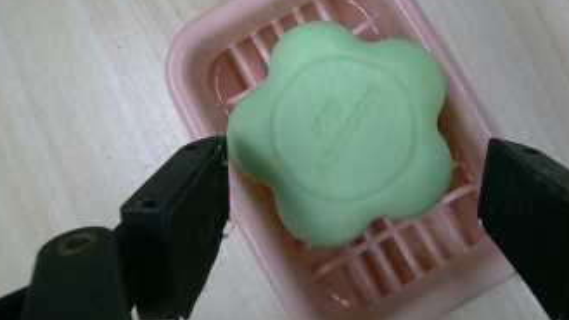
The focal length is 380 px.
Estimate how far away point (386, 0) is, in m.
0.12
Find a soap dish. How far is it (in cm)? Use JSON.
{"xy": [372, 288], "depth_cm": 13.2}
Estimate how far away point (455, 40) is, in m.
0.15
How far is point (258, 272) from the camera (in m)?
0.15
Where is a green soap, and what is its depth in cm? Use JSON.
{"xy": [334, 137], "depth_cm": 10.0}
